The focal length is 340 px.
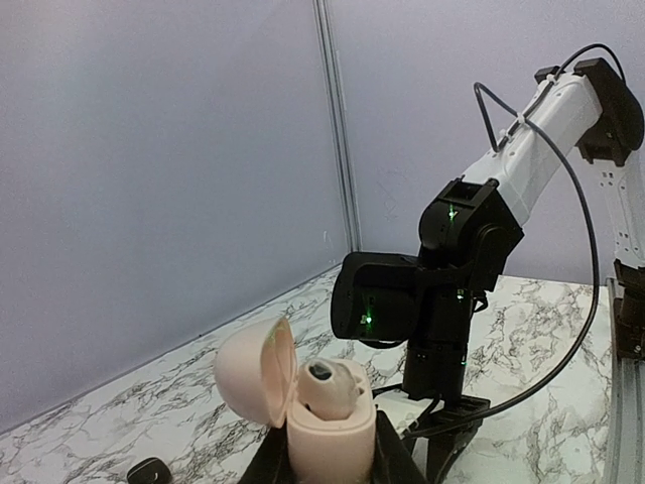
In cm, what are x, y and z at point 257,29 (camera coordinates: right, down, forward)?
(-17.9, -54.9, 72.2)

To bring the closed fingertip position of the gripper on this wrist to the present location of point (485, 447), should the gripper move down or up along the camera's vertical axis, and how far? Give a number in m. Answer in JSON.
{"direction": "down", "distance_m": 0.165}

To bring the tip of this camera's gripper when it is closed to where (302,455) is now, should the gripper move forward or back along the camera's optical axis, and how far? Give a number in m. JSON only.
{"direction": "back", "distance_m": 0.027}

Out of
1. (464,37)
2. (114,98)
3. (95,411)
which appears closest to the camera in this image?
(95,411)

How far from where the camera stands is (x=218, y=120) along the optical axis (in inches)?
26.87

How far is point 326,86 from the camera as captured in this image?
0.924 meters

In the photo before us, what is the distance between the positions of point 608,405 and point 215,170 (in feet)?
2.628

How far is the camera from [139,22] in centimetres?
50.5

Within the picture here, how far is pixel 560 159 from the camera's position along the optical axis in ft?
0.836

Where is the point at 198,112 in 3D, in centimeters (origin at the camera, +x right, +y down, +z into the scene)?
(-27.7, -28.7, 64.4)

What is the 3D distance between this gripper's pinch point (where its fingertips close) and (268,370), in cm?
3.5

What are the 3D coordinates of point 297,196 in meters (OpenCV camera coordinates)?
(-0.081, -0.137, 0.883)

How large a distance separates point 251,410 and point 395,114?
89.5 centimetres

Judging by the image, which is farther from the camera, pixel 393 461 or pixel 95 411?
pixel 95 411

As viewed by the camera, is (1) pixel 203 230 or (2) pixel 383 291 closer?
(2) pixel 383 291

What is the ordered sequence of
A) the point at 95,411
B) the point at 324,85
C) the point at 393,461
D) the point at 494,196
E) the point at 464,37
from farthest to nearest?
the point at 324,85, the point at 464,37, the point at 95,411, the point at 494,196, the point at 393,461

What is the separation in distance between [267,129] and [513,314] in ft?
2.228

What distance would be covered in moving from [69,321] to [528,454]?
0.715 meters

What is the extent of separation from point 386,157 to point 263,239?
40.3 cm

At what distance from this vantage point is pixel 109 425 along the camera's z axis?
0.395 m

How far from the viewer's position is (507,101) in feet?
2.117

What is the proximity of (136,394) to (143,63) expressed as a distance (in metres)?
0.615

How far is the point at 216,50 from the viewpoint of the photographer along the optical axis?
650 mm

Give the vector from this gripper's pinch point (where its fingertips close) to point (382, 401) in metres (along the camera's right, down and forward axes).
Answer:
(0.045, 0.079, 0.178)

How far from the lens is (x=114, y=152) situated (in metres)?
0.523

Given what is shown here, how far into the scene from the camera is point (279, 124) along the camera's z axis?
2.672 feet

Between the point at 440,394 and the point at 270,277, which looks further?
the point at 270,277
